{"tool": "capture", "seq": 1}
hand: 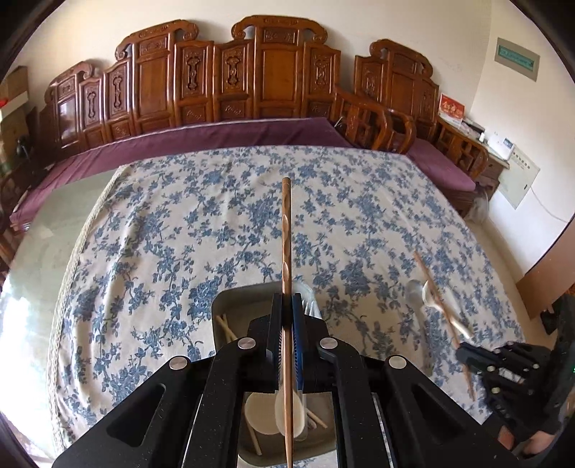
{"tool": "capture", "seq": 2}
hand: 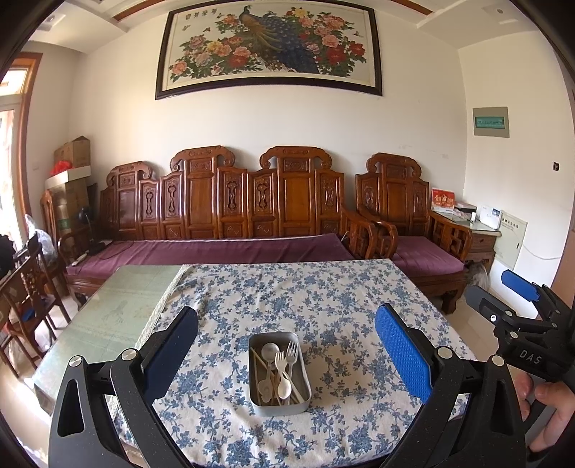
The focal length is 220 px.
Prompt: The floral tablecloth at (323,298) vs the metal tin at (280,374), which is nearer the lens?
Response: The metal tin.

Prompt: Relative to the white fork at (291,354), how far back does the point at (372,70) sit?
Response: 0.771 m.

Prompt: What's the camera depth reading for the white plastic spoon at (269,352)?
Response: 0.488 m.

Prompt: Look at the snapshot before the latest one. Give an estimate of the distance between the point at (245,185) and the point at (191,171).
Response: 0.162 m.

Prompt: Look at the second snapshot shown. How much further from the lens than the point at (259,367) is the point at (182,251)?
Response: 0.868 m.

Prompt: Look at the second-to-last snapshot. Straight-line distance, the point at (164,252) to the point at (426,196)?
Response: 0.661 m.

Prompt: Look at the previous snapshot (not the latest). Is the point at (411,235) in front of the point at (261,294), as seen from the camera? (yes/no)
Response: No.

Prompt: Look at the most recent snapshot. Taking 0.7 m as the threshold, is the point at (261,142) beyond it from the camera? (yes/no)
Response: Yes.

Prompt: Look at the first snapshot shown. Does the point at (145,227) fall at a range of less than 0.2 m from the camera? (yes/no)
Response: No.

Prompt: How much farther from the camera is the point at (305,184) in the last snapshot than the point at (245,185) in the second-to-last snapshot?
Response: 1.086 m.

